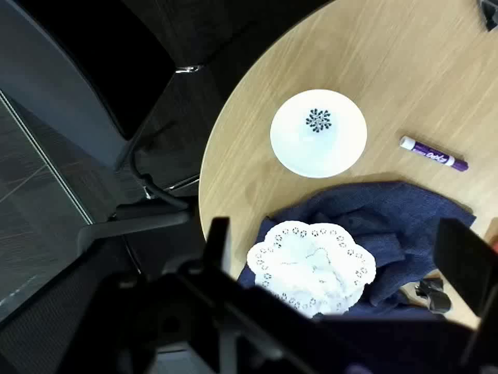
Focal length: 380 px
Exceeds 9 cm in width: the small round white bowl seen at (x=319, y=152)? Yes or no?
Yes.
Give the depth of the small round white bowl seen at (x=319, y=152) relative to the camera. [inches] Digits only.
25.3
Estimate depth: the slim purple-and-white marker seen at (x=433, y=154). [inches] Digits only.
24.5
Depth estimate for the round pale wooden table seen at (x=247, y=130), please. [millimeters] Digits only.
662
